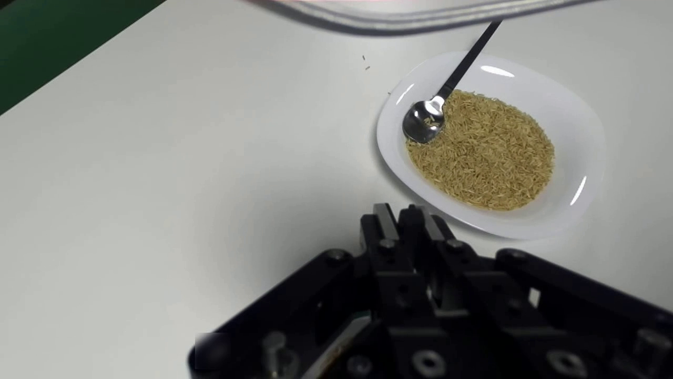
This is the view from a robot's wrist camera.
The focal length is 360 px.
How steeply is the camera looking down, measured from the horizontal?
61°
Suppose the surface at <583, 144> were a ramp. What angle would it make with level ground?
33°
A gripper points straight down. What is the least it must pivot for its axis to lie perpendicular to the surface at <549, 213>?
33°
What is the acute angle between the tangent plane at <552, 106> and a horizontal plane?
43°
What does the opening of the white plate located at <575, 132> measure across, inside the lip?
8.1 in
